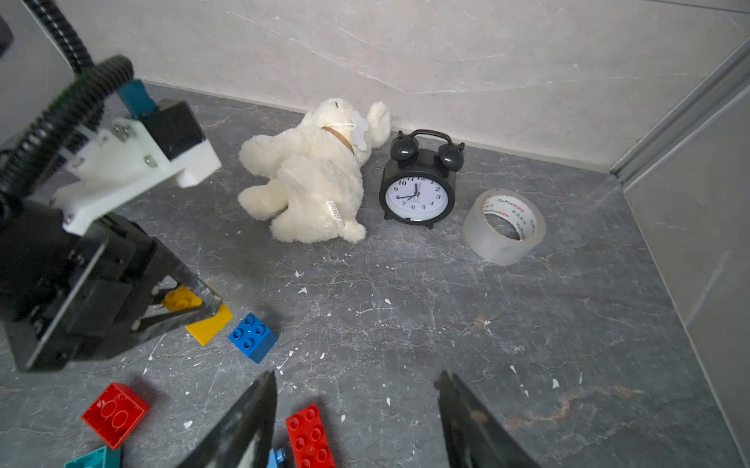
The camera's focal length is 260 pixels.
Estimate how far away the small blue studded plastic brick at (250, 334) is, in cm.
28.1
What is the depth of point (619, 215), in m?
0.453
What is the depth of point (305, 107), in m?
0.559
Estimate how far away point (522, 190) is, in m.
0.467
